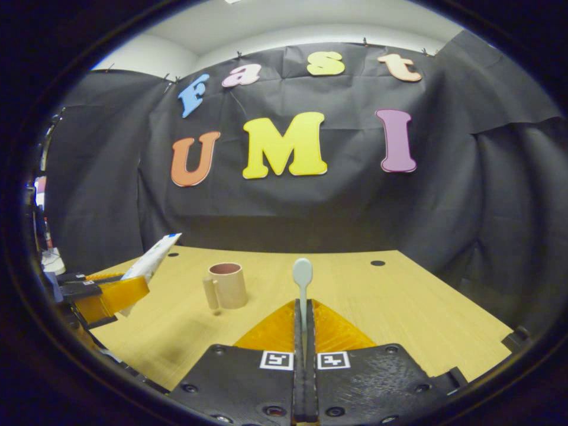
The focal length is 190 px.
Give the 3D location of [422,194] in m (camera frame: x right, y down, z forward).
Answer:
(0.532, -0.085, 0.593)

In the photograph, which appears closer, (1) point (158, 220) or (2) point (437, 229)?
(2) point (437, 229)

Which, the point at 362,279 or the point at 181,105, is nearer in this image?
the point at 362,279

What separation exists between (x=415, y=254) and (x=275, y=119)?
88.8 centimetres

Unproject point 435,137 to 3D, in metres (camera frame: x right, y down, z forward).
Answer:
(0.601, -0.362, 0.534)

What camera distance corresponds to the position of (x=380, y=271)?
0.48m

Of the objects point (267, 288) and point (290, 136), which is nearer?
point (267, 288)

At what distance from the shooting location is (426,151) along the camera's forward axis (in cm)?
55.9

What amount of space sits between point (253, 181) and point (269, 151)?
0.16 metres

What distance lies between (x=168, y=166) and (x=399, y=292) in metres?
1.19

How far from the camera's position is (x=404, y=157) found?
588 mm

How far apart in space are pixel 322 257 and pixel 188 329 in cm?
53.4

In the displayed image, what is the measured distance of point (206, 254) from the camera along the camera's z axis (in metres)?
0.77

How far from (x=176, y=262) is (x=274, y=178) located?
55.4cm

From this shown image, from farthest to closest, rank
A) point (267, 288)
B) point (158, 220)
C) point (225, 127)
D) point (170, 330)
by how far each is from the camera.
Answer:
1. point (158, 220)
2. point (225, 127)
3. point (267, 288)
4. point (170, 330)

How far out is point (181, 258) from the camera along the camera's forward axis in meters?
0.71

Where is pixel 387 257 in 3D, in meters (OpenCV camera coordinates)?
(0.370, 0.182, 0.600)

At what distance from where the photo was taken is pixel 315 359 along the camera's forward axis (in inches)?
2.39

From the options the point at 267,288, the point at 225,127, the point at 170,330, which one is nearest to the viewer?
the point at 170,330

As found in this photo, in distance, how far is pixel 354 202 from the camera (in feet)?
2.24

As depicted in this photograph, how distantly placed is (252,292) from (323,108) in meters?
0.81

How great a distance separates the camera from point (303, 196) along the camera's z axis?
0.73m

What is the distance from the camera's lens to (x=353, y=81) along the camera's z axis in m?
0.64
